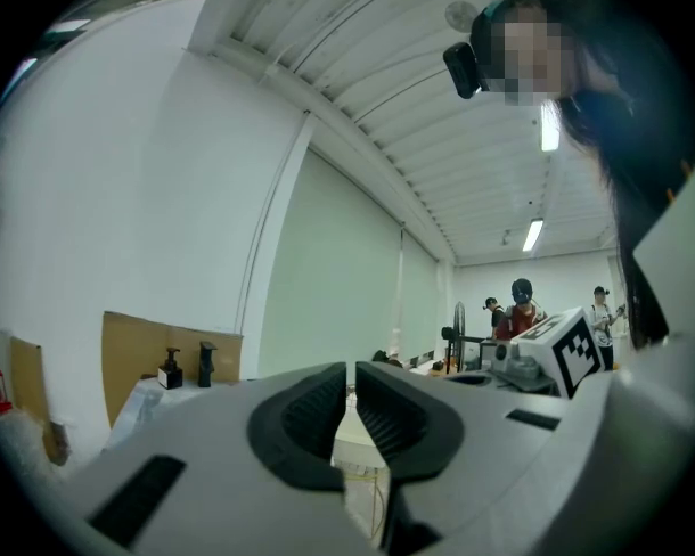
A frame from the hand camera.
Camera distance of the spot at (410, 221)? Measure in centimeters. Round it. 233 centimeters from the camera.
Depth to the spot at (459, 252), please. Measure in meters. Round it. Looks like 3.52 meters.
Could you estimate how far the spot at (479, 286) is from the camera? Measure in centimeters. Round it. 326 centimeters, roughly.
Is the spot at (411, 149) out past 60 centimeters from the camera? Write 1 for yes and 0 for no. 1
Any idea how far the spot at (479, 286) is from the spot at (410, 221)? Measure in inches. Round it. It comes to 96 inches.
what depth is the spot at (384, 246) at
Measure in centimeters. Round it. Close to 198 centimeters.
